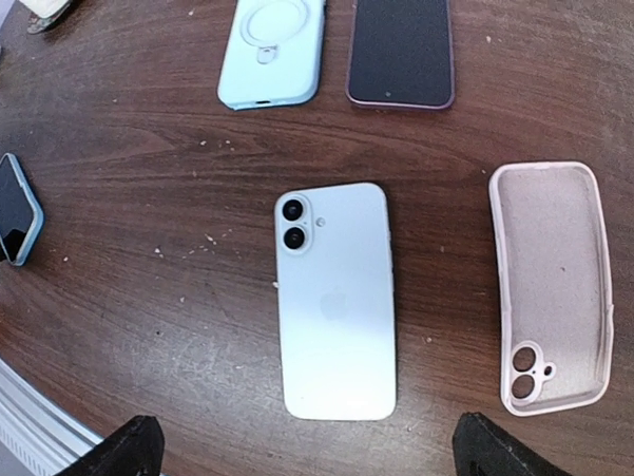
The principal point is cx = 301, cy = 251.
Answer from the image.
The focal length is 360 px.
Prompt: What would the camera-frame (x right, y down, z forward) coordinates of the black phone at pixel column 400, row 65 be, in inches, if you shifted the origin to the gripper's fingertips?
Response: [2.5, -7.0, 4.7]

